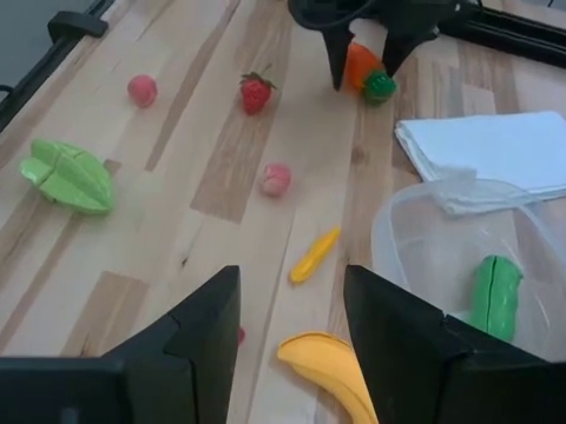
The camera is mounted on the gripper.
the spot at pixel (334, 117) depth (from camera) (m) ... 0.427
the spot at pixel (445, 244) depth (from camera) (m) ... 0.362
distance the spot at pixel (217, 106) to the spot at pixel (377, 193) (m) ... 0.186
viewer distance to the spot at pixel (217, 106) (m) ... 0.398
